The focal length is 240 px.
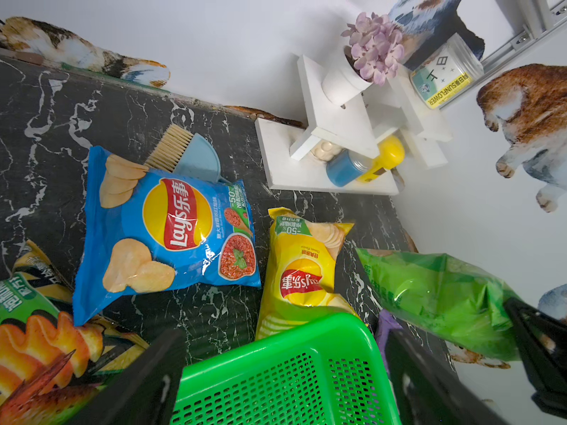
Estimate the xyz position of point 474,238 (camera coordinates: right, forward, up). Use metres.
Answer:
(0.489, 0.599, -0.061)

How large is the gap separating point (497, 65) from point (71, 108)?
829 mm

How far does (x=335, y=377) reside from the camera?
376 mm

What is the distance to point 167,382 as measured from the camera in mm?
79

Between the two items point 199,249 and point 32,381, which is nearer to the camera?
point 32,381

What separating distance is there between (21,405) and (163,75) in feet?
1.393

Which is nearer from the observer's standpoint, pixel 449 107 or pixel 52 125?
pixel 52 125

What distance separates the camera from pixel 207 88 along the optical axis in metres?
0.458

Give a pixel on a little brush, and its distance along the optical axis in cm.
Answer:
[199,157], 40.0 cm

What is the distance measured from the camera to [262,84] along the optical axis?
0.478m

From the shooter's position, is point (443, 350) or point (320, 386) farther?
point (443, 350)

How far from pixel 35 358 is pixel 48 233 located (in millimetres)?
136

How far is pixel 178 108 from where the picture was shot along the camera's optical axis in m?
0.418

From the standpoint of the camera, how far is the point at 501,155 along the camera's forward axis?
55.0cm

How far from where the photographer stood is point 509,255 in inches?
21.48

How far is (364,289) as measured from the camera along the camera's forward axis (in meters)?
0.513

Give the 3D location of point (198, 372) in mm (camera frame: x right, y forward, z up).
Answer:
(-76, 218, -135)

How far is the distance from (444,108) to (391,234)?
36.0cm
